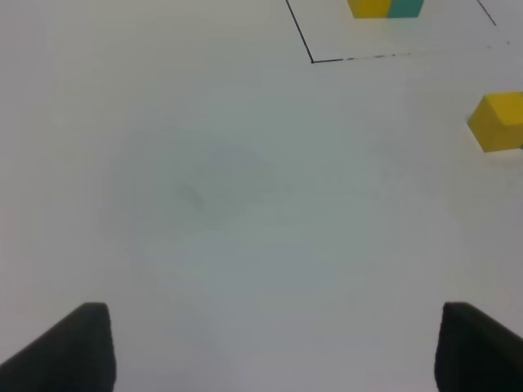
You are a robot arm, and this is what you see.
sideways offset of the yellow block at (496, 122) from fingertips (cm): 20.1 right
